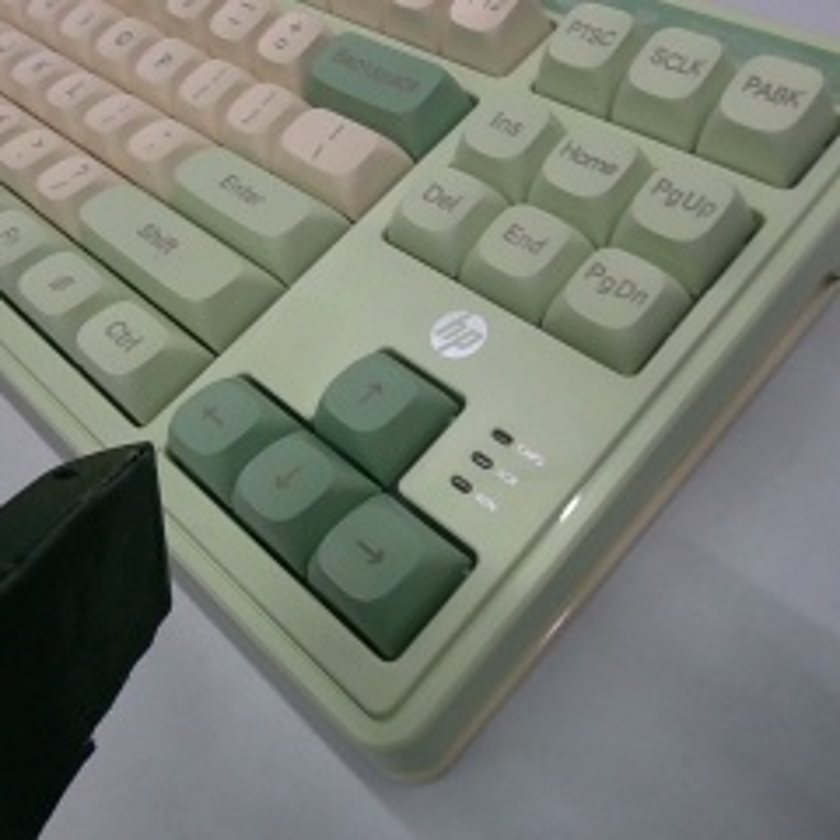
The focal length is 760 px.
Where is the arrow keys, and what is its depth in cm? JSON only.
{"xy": [309, 467], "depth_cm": 11.8}
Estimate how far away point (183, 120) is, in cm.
17.6
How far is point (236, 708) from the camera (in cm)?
12.7
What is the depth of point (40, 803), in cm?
6.7
